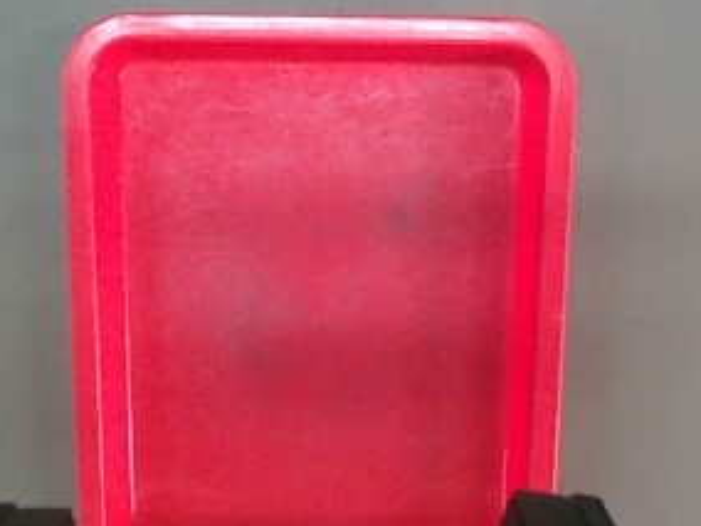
| the point at [625, 16] depth value | 20.0 inches |
| the point at [418, 255] depth value | 21.0 inches |
| the point at [38, 183] depth value | 20.8 inches |
| the point at [233, 154] depth value | 20.5 inches |
